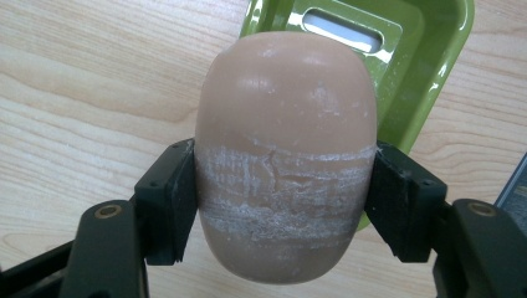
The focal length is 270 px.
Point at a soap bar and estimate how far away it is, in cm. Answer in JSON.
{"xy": [286, 126], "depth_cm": 6.8}
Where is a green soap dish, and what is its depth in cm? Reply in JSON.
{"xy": [407, 34], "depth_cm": 13.6}
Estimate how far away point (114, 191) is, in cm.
17.5
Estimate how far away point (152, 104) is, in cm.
15.9
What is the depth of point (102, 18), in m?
0.147
